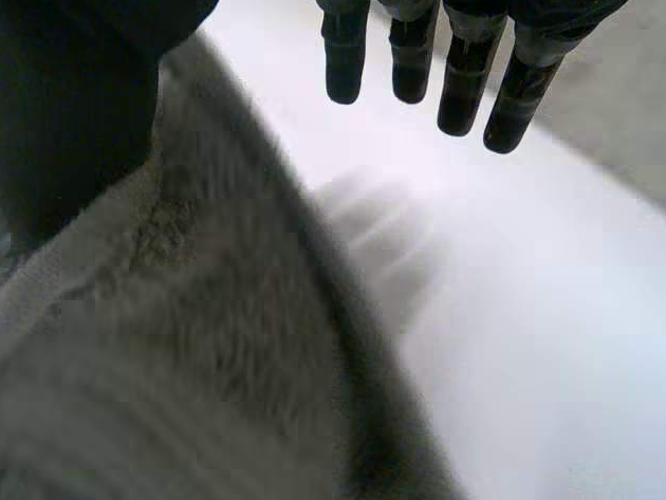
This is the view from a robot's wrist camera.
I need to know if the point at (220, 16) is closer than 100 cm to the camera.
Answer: Yes.
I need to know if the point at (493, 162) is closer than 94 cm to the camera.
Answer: Yes.
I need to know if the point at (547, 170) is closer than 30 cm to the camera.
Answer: No.
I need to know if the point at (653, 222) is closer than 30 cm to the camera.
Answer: No.
